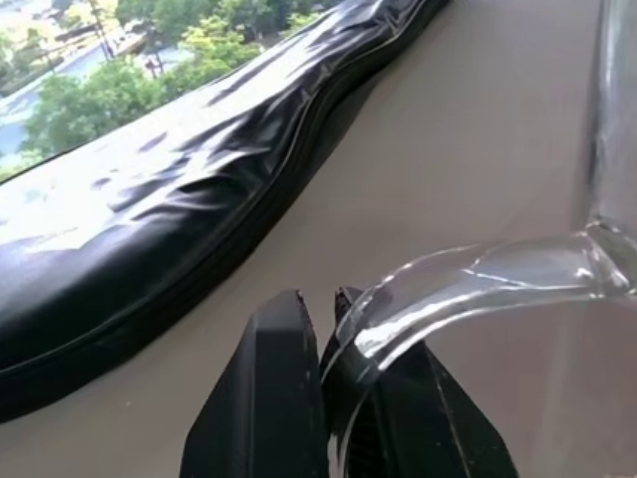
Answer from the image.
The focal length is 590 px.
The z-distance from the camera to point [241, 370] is 2.9 in.
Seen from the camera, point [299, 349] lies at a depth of 2.9 in.
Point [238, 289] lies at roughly 10.4 in from the camera.
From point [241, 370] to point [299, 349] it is 0.3 in.
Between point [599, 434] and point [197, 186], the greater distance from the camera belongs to point [197, 186].
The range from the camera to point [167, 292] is 9.7 in.
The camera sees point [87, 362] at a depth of 9.0 in.
